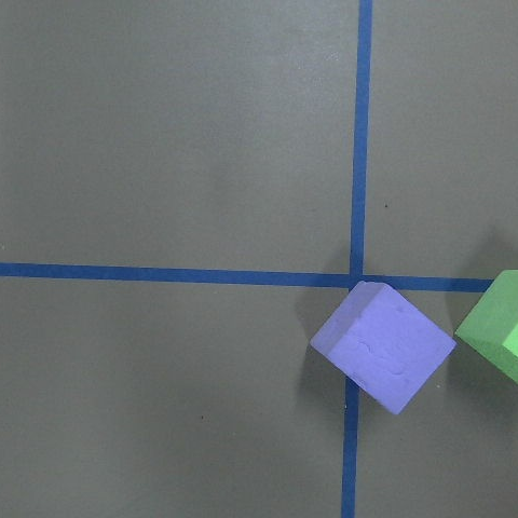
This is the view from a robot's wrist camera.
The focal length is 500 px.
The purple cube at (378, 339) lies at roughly 31.0 cm from the camera.
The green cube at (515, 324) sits 31.2 cm from the camera.
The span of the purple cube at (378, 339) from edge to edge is 7.2 cm.
